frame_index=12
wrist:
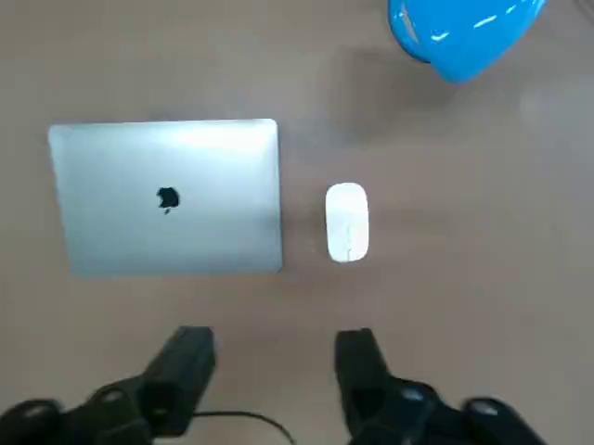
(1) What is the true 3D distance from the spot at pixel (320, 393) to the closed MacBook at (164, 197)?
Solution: 379mm
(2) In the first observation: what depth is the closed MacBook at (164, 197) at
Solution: 492mm
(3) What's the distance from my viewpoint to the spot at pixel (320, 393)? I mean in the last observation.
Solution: 562mm
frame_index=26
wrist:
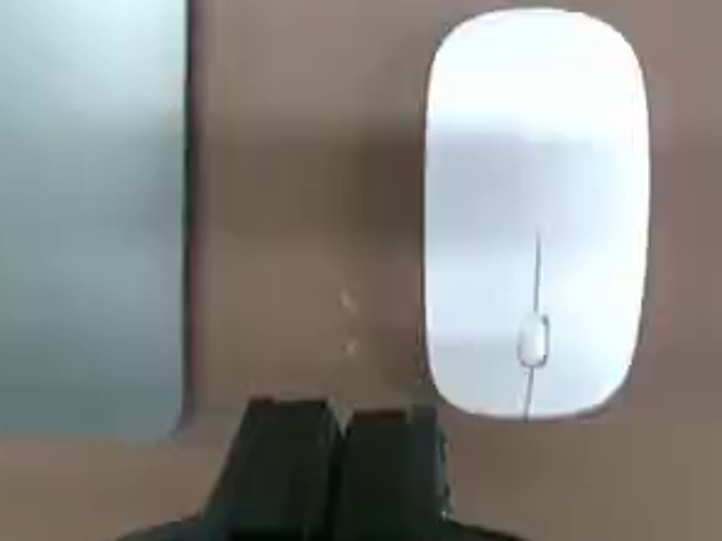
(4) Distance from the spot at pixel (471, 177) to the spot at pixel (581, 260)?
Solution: 37mm
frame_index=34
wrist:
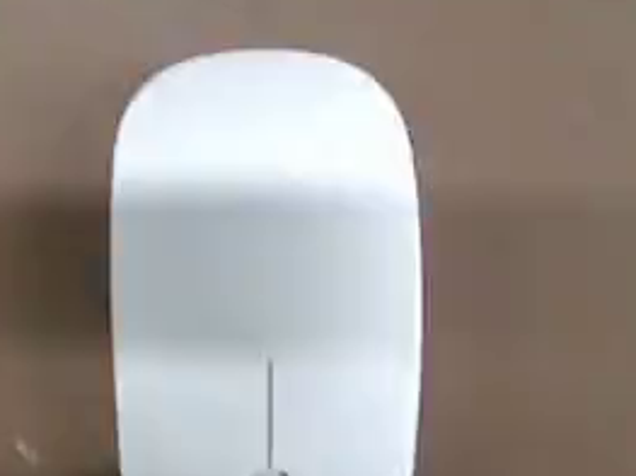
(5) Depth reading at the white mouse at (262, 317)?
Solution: 181mm
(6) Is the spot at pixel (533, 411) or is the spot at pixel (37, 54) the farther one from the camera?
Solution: the spot at pixel (533, 411)
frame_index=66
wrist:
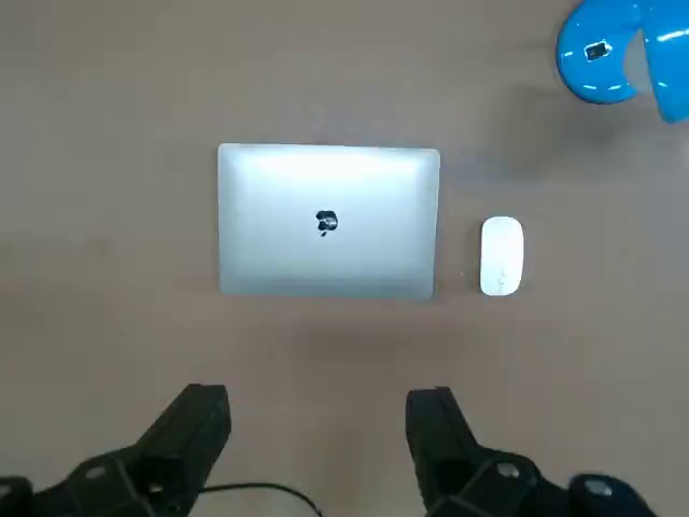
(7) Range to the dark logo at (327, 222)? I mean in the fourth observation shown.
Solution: 580mm
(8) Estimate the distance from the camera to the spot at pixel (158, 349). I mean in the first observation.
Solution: 540mm
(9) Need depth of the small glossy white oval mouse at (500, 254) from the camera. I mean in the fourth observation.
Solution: 580mm
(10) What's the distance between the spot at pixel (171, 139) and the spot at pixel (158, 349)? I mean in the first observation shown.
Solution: 311mm
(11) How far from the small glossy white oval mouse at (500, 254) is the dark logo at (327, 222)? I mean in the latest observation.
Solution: 244mm
